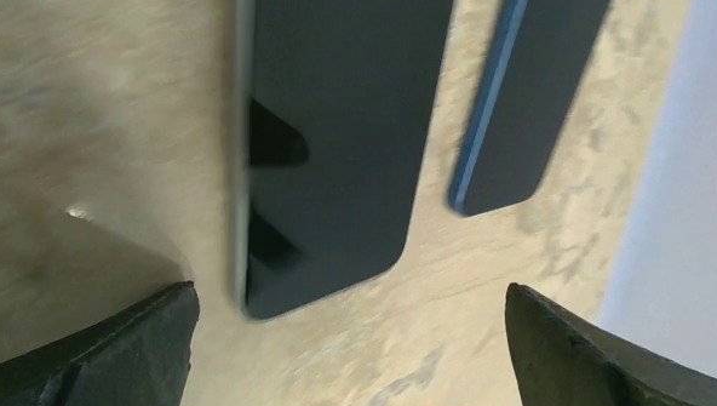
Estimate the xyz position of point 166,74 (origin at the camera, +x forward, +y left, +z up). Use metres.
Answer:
(0.121, 0.044, 0.029)

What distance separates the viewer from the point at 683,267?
0.454 m

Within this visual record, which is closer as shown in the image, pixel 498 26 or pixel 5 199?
pixel 5 199

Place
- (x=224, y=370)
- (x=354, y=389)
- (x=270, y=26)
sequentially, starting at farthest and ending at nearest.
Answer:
(x=354, y=389) → (x=224, y=370) → (x=270, y=26)

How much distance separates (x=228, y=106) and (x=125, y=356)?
0.064 meters

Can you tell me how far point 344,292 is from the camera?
203 millimetres

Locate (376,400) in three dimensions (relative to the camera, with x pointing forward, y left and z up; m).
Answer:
(0.264, -0.009, -0.101)

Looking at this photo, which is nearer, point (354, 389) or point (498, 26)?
point (498, 26)

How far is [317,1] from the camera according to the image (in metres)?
0.133

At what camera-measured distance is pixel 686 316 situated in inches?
18.91

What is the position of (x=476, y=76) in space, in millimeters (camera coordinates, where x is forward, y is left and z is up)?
(201, -46, 49)

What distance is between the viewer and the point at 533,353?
120mm

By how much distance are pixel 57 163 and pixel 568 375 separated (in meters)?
0.114

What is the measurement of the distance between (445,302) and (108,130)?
7.60 inches

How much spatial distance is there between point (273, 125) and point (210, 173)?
0.83 inches

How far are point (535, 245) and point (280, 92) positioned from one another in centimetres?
23.1

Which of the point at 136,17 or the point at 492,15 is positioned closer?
the point at 136,17

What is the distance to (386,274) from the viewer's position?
21.9cm

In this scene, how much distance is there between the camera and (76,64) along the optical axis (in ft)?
0.355

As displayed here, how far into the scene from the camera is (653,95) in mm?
351

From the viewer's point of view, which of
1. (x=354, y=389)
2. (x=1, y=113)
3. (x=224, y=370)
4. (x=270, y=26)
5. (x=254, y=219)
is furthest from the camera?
(x=354, y=389)

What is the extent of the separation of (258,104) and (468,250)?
157 mm

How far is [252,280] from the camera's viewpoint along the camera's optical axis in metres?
0.160
